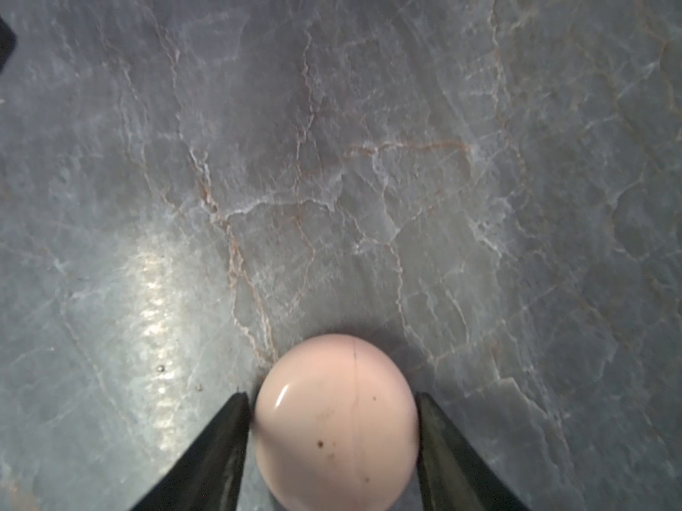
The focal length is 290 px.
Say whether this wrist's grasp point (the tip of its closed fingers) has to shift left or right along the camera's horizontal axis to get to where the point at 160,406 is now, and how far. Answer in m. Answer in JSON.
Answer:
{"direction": "left", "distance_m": 0.059}

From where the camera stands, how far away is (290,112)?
104 millimetres

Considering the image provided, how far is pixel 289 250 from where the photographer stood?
103 mm

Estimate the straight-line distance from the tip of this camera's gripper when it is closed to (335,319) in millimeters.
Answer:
27

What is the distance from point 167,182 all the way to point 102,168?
25 millimetres

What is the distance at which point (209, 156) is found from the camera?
4.05 inches

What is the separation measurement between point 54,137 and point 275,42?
3.55 inches

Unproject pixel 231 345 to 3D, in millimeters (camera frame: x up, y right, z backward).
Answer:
(-30, -39, -101)

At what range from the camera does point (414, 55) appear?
0.10 metres

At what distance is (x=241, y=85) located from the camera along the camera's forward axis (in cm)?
10.4

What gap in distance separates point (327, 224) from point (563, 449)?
0.11 metres

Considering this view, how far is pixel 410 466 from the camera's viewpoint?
84 millimetres

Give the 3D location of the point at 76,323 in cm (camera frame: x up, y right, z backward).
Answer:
(-2.3, -9.6, -10.0)

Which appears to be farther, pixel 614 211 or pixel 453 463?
pixel 614 211

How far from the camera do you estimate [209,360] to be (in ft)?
0.33

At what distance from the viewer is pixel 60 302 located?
100 millimetres

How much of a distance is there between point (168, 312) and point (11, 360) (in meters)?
0.06

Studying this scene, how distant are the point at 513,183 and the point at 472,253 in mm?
28

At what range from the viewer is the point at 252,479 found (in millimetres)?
100

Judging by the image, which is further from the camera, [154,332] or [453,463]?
[154,332]

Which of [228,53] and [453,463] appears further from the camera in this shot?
[228,53]

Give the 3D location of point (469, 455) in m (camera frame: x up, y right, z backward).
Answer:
(-0.044, 0.030, -0.070)

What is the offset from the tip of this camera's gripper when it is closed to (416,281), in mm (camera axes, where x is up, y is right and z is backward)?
(39, 32, -7)

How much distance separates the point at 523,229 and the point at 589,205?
0.081ft

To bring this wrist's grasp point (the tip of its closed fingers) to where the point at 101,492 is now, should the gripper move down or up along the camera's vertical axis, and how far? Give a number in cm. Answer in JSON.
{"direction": "down", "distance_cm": 3.0}
